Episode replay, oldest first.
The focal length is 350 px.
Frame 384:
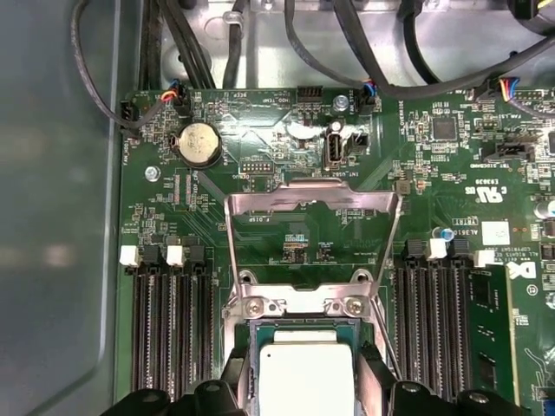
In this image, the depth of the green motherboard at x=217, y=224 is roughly 16.8cm.
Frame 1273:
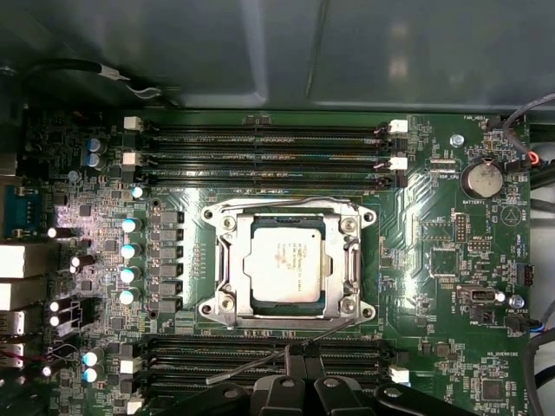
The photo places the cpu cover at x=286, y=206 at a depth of 20.2cm.
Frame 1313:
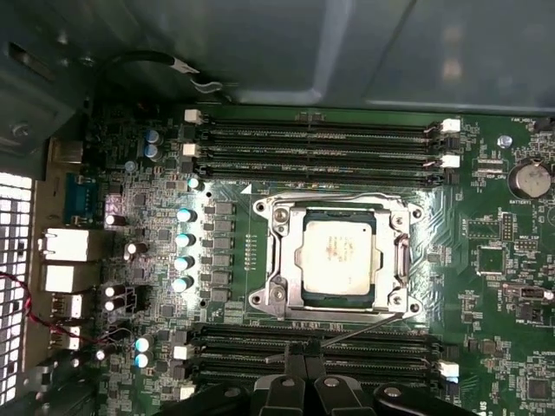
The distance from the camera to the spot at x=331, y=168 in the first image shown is 17.0cm.
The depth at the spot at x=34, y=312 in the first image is 11.4cm.
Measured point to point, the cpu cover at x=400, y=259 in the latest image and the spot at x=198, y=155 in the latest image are 13.1cm apart.
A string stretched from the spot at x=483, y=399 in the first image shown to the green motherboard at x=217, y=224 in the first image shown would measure 12.3cm.
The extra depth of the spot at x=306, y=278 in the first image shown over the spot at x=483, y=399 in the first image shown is 6.8cm.
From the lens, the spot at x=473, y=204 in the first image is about 16.8cm away.
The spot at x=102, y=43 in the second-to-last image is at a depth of 14.2cm.
